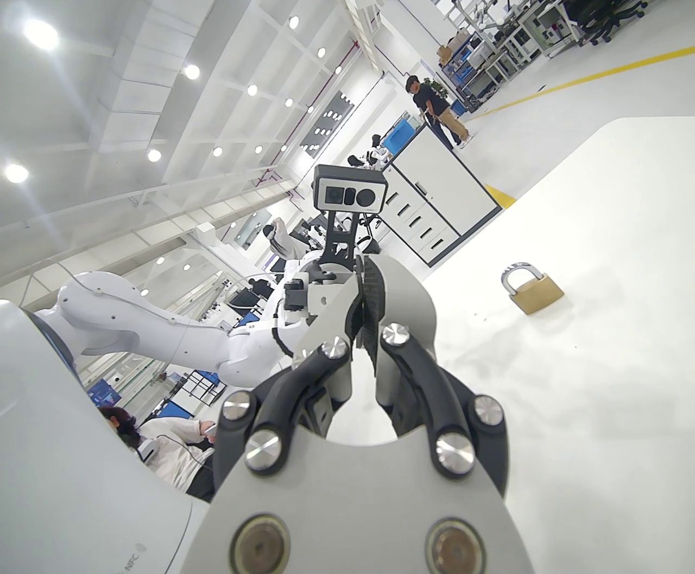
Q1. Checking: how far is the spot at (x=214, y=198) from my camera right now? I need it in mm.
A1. Maybe 5574 mm.

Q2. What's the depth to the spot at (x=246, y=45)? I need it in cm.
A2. It's 365.6 cm away.

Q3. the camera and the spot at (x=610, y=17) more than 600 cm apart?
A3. No.

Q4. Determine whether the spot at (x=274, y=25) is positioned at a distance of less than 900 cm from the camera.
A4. Yes.

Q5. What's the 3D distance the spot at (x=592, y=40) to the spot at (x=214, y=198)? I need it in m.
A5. roughly 6.665 m

